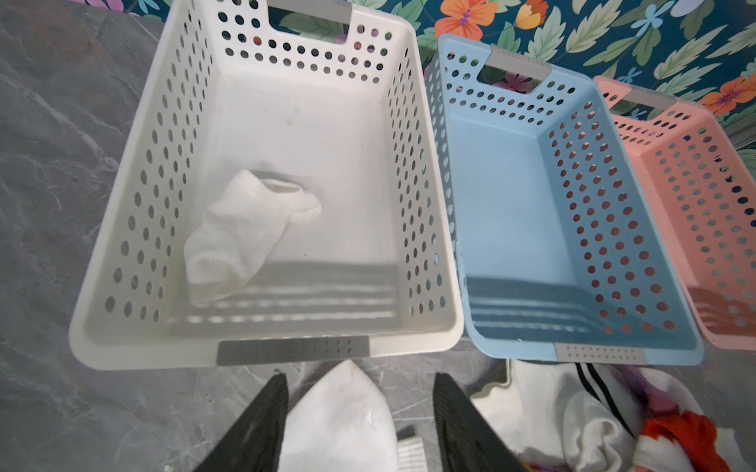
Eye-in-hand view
Does moving the gripper forward 20 cm result in the fingertips stopping short of the white basket at (352, 290)?
No.
Quick check: is the white basket at (352, 290) left or right of the hand in the frame?
Left.
From the blue basket at (571, 286), is the gripper toward the left or right edge of the image?
Left.
Is 9 cm forward too far, in the sense that the gripper's fingertips would go past the blue basket at (571, 286)?
No.
